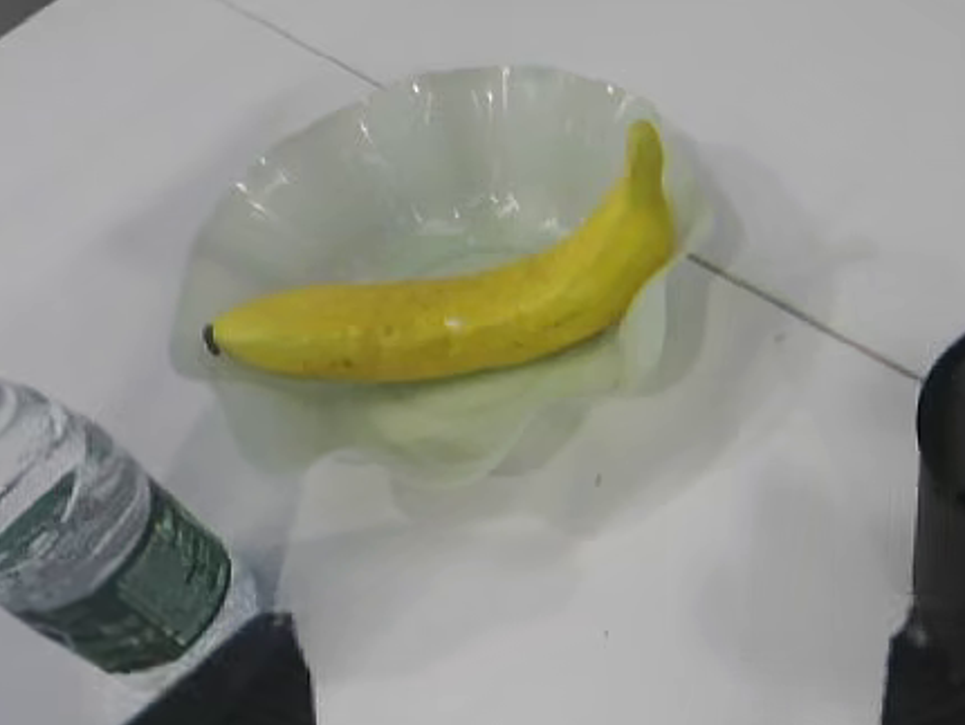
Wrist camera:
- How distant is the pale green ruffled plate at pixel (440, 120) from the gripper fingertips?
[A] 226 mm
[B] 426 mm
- [B]
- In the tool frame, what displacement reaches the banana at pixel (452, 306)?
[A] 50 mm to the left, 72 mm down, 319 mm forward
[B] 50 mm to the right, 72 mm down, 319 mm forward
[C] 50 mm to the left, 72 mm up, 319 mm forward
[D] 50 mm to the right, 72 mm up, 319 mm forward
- [A]
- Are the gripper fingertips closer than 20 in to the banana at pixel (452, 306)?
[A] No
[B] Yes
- [B]
